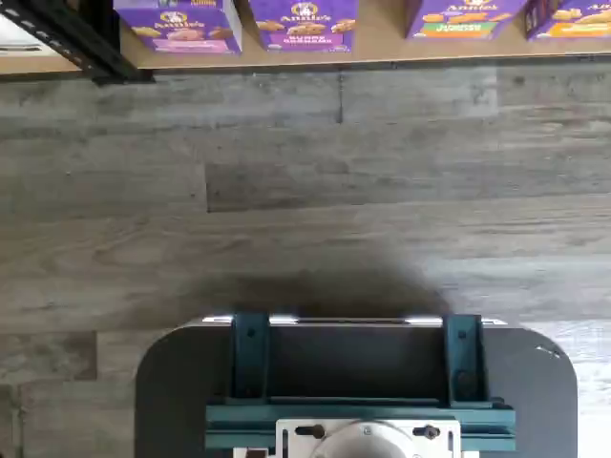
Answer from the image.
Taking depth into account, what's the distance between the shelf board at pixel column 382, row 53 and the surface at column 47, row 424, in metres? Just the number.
0.841
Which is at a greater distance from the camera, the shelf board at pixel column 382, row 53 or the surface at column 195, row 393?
shelf board at pixel column 382, row 53
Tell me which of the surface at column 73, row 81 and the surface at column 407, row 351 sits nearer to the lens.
surface at column 407, row 351
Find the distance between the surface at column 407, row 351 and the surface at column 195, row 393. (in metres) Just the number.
0.247
